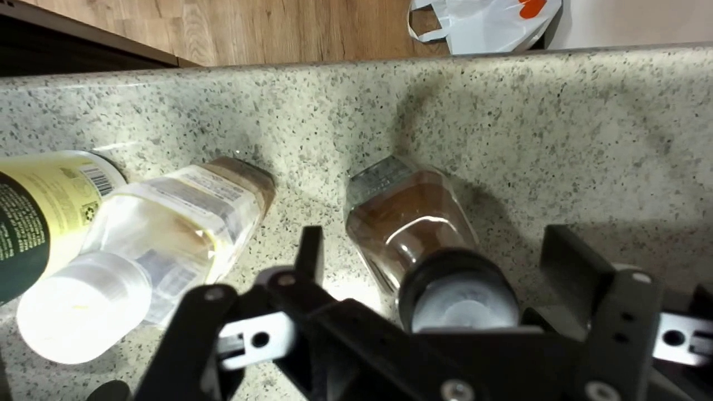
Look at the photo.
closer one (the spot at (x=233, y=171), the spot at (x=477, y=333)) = The spot at (x=477, y=333)
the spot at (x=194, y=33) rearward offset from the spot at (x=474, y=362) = 1.020 m
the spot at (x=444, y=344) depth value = 0.093 m
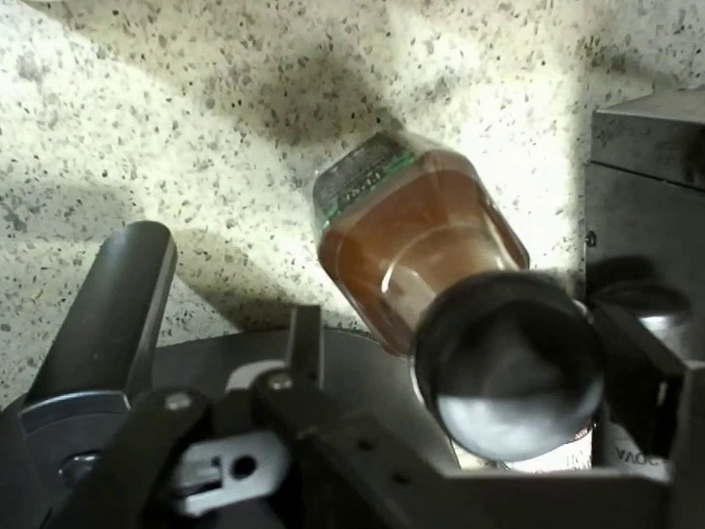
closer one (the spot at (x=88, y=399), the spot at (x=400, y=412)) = The spot at (x=88, y=399)
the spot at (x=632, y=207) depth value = 0.278 m
